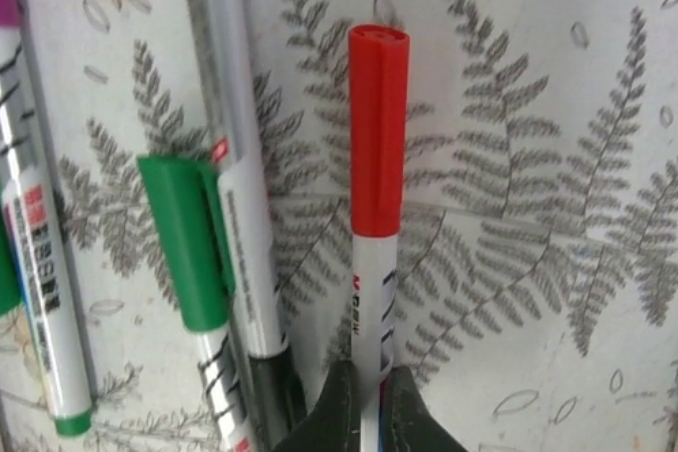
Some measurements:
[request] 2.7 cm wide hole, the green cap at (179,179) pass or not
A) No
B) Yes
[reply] B)
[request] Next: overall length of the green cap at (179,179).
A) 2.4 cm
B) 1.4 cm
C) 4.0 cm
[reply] C)
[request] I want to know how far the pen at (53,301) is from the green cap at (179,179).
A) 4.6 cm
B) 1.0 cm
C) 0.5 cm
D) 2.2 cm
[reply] A)
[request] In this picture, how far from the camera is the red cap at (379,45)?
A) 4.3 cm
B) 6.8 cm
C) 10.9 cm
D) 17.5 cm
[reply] C)
